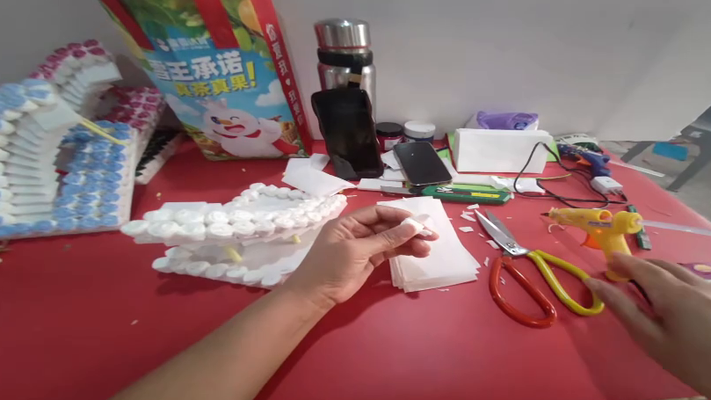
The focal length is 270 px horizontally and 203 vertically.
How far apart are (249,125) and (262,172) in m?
0.099

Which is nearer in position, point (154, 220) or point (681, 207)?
point (154, 220)

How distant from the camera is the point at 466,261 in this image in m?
0.286

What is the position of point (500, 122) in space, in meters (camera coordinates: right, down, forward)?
(0.266, -0.190, 0.481)

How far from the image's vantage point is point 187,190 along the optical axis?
0.484m

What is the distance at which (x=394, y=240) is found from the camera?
0.753 ft

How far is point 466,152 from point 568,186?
0.191 m

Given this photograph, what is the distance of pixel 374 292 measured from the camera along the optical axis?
0.282 m

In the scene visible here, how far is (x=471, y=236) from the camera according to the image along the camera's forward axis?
0.339m

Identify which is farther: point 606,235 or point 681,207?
point 681,207

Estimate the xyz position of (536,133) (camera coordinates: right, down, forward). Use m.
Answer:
(0.310, -0.153, 0.437)

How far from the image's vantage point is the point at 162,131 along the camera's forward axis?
1.936 ft

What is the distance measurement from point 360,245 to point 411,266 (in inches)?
3.76

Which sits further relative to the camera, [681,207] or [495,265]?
[681,207]

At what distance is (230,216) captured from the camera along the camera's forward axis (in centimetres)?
29.9

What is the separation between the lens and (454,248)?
30.5 cm

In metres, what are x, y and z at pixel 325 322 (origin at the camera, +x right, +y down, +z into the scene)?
(-0.029, 0.159, 0.261)

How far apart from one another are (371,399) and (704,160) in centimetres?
232.0

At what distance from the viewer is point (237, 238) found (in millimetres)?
291

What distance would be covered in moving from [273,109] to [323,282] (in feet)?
1.161

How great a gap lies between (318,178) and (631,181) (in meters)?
0.527
